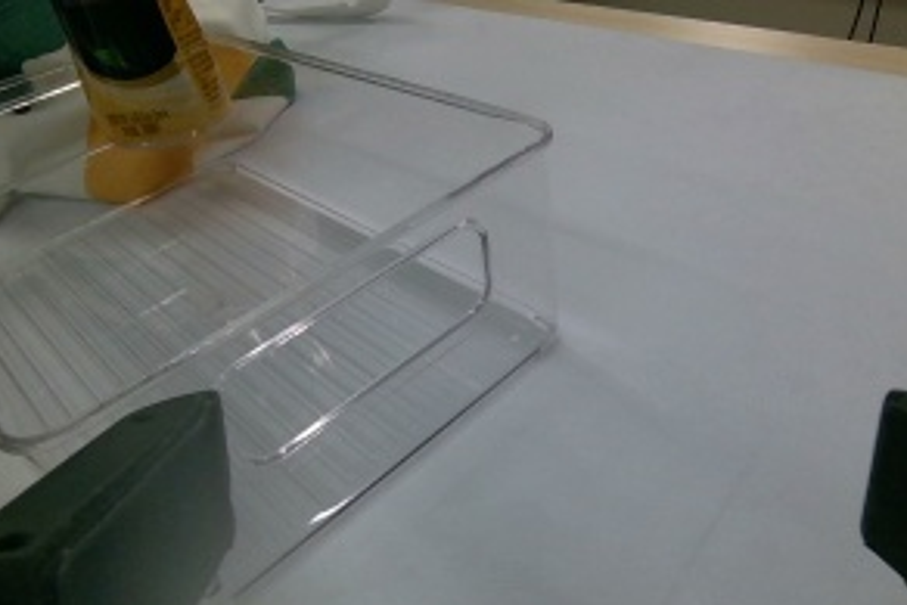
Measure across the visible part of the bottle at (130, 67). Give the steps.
Physical size ≈ 5.2 cm
Edge pixels: (85, 84), (202, 42)
Size in the image = √((202 - 85)² + (84 - 42)²) = 124 px
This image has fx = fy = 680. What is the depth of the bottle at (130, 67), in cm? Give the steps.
Distance = focal length × physical size / size in the image = 680 × 5.2 / 124 = 28.5 cm
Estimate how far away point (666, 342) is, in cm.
23.1
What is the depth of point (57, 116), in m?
0.353
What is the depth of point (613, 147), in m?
0.339
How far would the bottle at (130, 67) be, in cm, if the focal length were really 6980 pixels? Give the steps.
Distance = focal length × physical size / size in the image = 6980 × 5.2 / 124 = 292.7 cm
